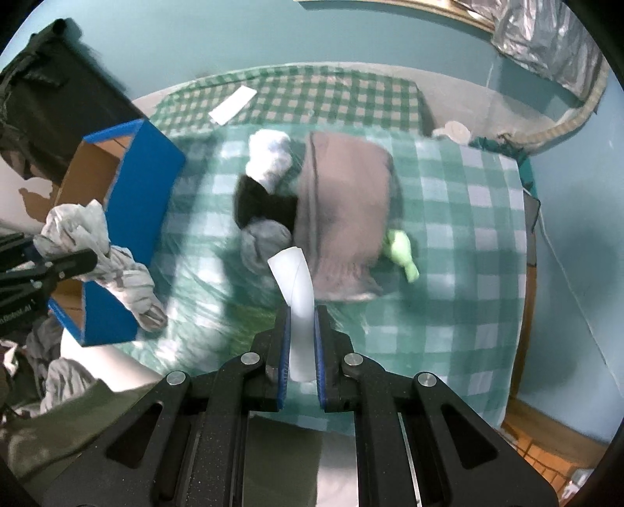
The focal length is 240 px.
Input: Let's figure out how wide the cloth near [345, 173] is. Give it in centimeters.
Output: 8.7
